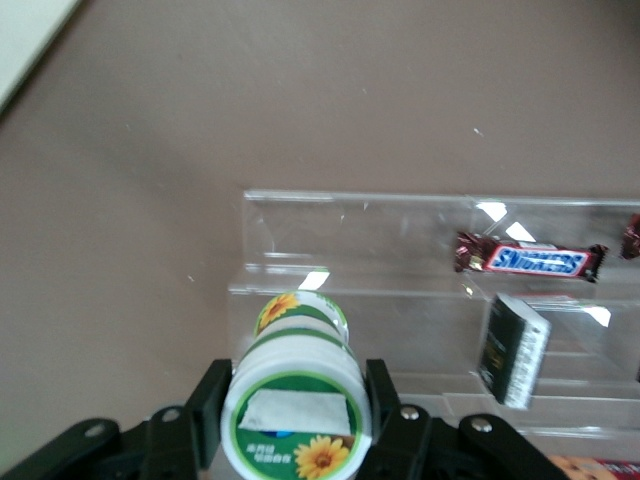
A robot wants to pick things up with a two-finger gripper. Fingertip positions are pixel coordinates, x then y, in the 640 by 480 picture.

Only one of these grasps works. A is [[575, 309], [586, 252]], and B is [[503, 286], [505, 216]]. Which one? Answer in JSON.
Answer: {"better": "B", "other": "finger_hits_object"}

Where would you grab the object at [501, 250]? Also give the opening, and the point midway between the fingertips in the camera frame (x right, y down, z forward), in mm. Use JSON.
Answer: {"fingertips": [[514, 278], [522, 229]], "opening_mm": 53, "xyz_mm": [202, 14, 399]}

